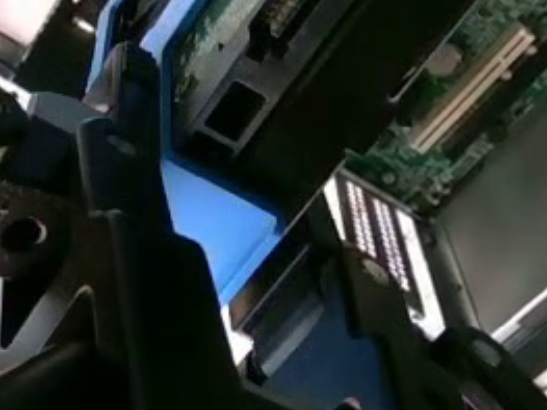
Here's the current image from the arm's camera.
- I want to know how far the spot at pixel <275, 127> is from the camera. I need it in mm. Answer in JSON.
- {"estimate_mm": 132}
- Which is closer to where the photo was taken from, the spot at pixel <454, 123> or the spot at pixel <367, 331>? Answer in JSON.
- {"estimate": "spot at pixel <367, 331>"}
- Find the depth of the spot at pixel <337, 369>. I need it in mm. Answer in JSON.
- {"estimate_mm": 115}
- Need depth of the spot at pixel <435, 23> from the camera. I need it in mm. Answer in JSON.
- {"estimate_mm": 126}
